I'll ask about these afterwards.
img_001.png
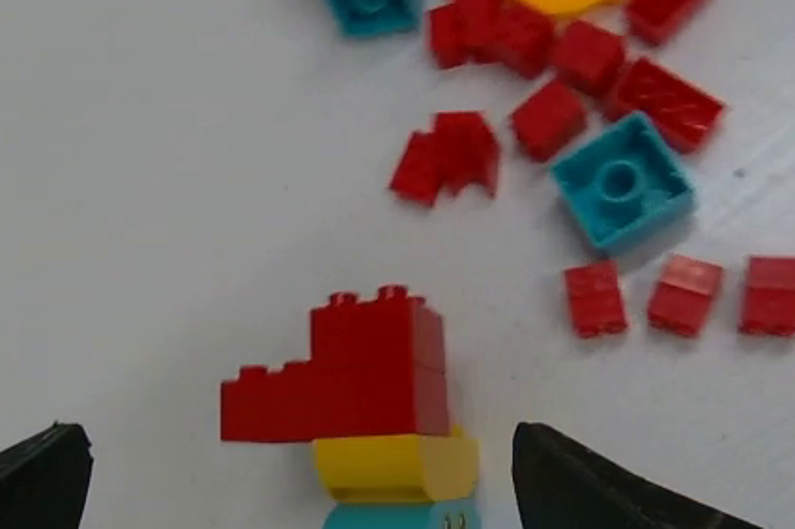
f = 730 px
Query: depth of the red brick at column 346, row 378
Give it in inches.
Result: 8.2 inches.
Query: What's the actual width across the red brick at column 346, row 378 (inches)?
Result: 1.6 inches.
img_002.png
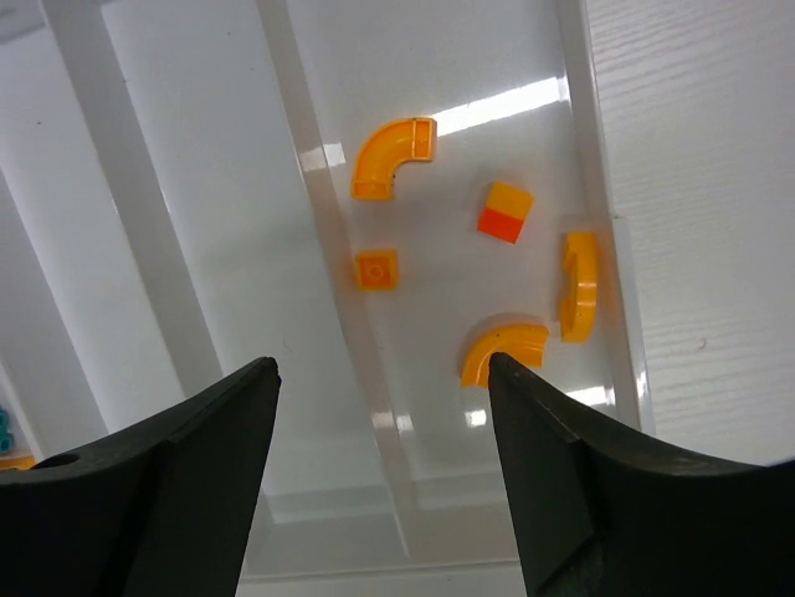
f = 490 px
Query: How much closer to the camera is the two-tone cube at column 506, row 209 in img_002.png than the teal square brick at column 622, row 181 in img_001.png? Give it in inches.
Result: 1.5 inches.
